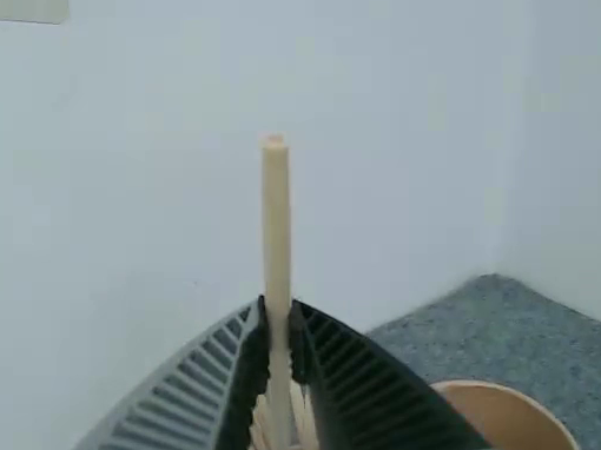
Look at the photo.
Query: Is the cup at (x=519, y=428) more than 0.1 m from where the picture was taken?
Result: yes
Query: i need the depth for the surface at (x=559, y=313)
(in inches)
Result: 24.1 in
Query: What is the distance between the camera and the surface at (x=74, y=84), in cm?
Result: 33.4 cm
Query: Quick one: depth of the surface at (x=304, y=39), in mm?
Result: 422 mm
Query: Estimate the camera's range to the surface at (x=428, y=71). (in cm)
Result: 51.8 cm
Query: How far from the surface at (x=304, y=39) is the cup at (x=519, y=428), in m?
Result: 0.317 m
